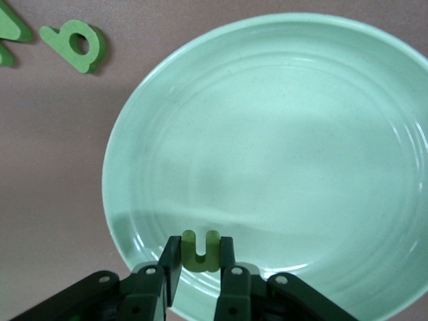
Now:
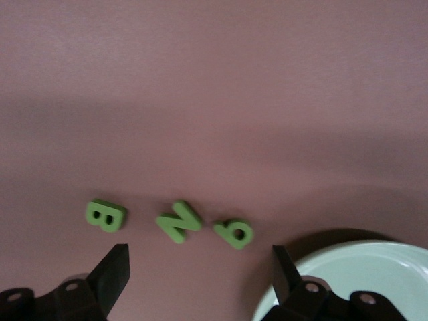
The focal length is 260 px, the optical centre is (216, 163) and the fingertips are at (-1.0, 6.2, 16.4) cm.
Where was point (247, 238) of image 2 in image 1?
[93, 50]
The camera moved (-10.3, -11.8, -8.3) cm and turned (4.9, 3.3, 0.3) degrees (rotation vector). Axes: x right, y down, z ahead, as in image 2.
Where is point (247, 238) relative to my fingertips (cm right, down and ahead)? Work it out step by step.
In image 1: (93, 50)
Lens distortion: small
With the camera's turn undone = (93, 50) rotated by (-4.9, -3.3, -0.3) degrees = (78, 73)
Disparity in x = 78 - 247 = -169 px
Pixels from centre = 78 - 216 = -138 px
Depth = (focal length * move right - pixels from centre * move ahead) / disparity = (260 * (-10.3) - (-138) * (-8.3)) / (-169) = (-2678 - 1145.4) / (-169) = -3823.4 / (-169) = 22.6 cm
Right of the camera = (x - centre x) * depth / focal length = (247 - 216) * 22.6 / 260 = 2.7 cm
Down from the camera = (y - centre y) * depth / focal length = (238 - 163) * 22.6 / 260 = 6.5 cm
Offset = (right, down, depth) - fingertips = (2.7, 6.5, 22.6) - (-1.0, 6.2, 16.4) = (3.7, 0.3, 6.2) cm
Would the fingertips close on that exact spot? no
